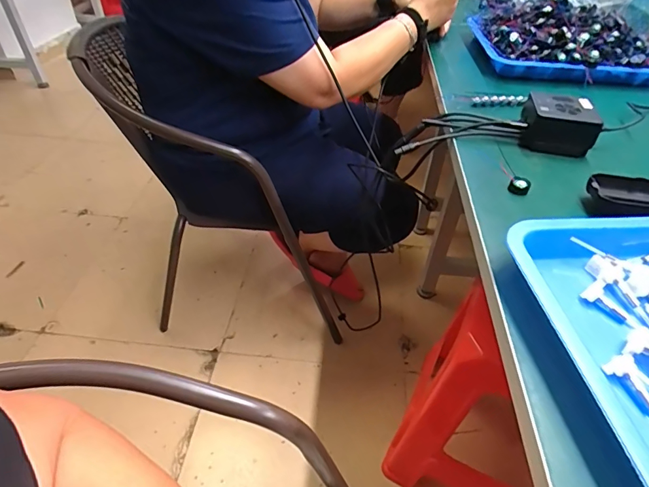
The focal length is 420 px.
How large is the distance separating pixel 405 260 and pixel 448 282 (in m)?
0.210

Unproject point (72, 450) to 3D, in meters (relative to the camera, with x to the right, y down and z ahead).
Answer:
(-0.169, 0.139, 0.282)

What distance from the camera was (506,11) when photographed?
0.759 m

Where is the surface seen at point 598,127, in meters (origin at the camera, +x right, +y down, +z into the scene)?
(0.326, -0.138, 0.497)

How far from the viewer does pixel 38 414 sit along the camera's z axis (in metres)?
0.293

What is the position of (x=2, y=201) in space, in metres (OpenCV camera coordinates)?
(-1.305, -0.171, 1.698)

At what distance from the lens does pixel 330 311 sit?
3.961ft

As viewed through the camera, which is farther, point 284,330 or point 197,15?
point 284,330

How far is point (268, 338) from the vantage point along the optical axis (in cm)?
119.6

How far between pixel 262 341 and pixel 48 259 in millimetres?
939

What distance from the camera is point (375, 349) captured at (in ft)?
3.856

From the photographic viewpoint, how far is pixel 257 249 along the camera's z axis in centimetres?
151.3

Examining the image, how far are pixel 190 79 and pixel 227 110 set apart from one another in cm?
8.5

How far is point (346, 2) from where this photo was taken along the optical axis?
103.0 cm

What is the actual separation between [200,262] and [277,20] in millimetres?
940

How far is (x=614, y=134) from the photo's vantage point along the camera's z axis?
555 mm

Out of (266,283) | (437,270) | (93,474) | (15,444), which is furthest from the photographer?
(266,283)

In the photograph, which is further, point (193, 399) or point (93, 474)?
point (193, 399)

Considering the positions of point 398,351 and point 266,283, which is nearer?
point 398,351

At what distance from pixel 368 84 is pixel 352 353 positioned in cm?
72.8

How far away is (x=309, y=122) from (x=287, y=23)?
0.947 feet

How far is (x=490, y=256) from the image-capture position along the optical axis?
0.376 metres

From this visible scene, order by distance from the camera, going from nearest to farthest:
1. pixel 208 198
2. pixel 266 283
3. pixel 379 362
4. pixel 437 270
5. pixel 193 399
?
1. pixel 193 399
2. pixel 208 198
3. pixel 379 362
4. pixel 437 270
5. pixel 266 283
